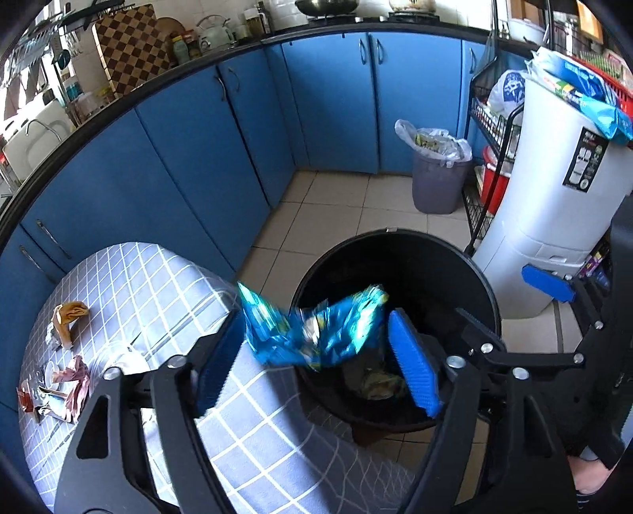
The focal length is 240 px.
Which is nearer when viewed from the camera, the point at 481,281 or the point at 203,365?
the point at 203,365

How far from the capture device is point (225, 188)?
79.5 centimetres

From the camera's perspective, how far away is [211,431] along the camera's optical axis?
118 millimetres

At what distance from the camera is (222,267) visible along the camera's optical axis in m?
0.843

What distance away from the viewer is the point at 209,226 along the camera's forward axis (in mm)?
750

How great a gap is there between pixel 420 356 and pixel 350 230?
3.183ft

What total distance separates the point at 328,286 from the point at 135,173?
52.8 centimetres

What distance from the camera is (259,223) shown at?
104.8cm

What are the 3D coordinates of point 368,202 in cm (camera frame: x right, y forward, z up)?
(25.1, 112.1, 24.9)

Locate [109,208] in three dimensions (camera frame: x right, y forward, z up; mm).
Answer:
(-460, 392, 103)

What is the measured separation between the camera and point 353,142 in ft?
3.582

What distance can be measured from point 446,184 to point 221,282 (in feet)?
3.095

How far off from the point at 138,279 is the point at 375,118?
107.9 centimetres

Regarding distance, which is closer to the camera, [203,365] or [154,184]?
[203,365]

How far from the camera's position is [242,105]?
0.766 m

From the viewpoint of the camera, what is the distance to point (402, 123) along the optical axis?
80.9 cm

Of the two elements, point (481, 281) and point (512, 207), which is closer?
point (481, 281)
